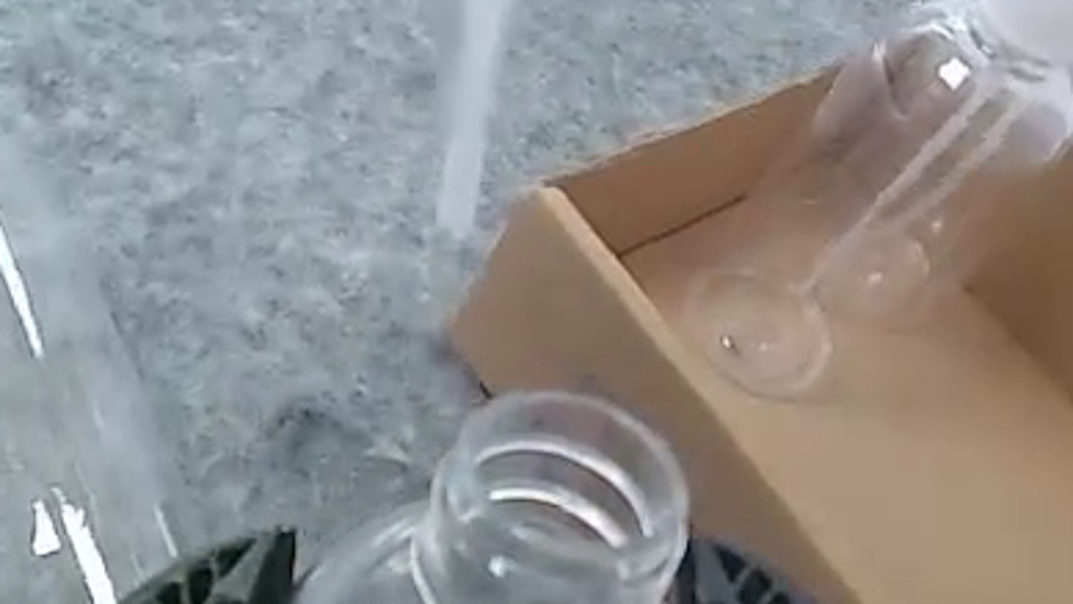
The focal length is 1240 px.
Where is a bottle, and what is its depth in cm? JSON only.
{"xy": [936, 128], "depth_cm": 23.5}
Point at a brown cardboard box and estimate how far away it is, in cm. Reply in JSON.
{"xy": [1046, 495], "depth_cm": 30.5}
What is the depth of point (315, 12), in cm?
31.9
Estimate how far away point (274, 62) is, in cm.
30.4
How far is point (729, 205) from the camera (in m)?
0.326
